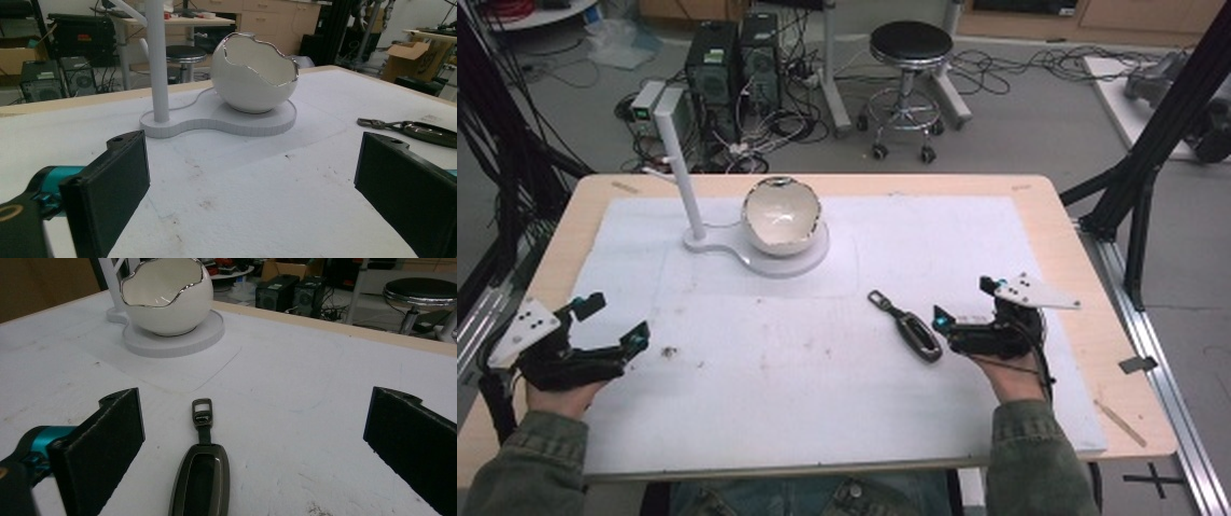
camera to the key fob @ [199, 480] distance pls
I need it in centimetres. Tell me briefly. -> The depth of the key fob @ [199, 480] is 16.9 cm.
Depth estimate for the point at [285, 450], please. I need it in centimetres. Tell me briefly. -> In camera coordinates, the point at [285, 450] has a depth of 20.4 cm.
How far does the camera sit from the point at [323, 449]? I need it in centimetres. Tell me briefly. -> The depth of the point at [323, 449] is 20.2 cm.
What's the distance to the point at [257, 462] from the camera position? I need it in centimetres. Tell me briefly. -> Along the camera's viewing axis, the point at [257, 462] is 19.6 cm out.
